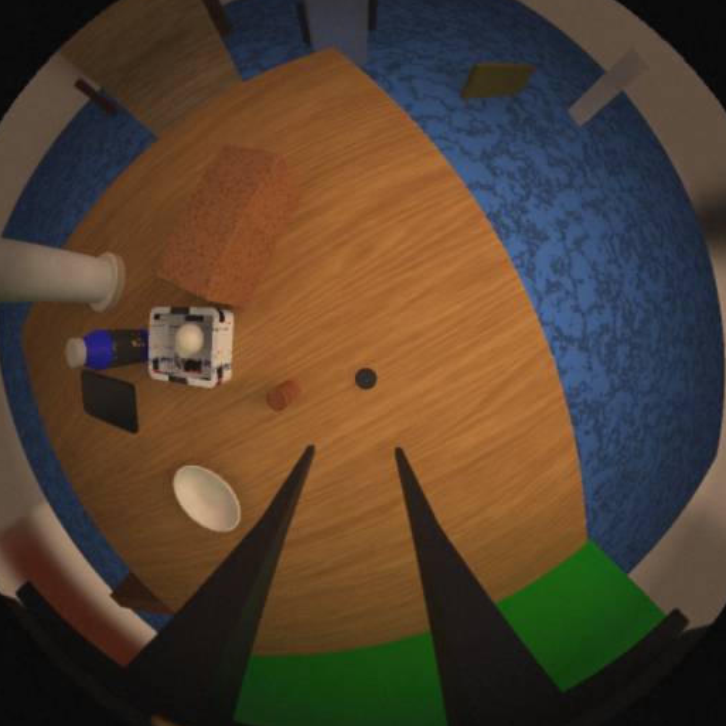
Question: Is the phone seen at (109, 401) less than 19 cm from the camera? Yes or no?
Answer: no

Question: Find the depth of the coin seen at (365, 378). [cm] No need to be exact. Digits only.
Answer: 28

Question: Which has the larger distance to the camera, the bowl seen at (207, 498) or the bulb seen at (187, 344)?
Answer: bowl

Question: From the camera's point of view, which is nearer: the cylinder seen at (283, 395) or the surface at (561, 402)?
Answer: cylinder seen at (283, 395)

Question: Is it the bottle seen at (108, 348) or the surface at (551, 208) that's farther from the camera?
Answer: surface at (551, 208)

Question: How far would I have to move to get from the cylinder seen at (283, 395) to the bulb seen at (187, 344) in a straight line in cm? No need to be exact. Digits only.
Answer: 13

